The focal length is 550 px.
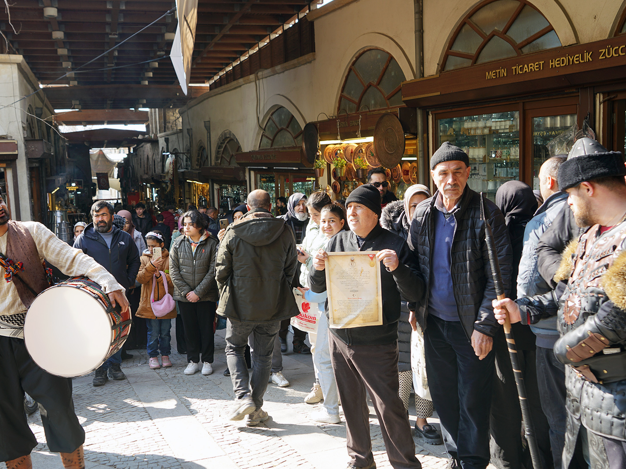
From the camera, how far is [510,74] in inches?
267

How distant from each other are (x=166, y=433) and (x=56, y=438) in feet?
3.97

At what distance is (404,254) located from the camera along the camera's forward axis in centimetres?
344

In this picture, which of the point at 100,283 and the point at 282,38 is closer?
the point at 100,283

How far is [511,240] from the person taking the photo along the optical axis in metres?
3.64

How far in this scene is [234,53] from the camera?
59.3 ft

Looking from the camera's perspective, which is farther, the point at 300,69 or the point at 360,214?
the point at 300,69

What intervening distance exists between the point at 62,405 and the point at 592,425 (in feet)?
9.33

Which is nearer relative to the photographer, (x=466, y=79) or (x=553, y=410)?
(x=553, y=410)

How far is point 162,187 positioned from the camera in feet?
94.4

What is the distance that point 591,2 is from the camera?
20.4 ft

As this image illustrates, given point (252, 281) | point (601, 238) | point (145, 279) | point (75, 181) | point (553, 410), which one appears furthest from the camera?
point (75, 181)

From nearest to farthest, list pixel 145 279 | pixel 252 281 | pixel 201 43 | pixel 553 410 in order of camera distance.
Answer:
pixel 553 410, pixel 252 281, pixel 145 279, pixel 201 43

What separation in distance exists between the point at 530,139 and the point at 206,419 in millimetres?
5359

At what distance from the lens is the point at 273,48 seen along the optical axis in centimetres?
1482

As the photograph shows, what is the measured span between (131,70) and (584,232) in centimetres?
2054

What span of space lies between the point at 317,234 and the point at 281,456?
79.7 inches

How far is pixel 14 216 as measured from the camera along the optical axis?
1280 cm

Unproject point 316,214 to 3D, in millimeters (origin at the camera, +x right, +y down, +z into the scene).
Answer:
(29, -181, 5065)

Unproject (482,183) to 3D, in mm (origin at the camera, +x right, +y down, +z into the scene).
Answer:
(2459, -750, 8158)

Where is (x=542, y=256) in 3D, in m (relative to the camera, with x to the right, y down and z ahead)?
(1.20, 0.11, 2.95)

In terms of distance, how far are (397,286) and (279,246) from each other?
153 cm

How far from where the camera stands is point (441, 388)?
3430mm
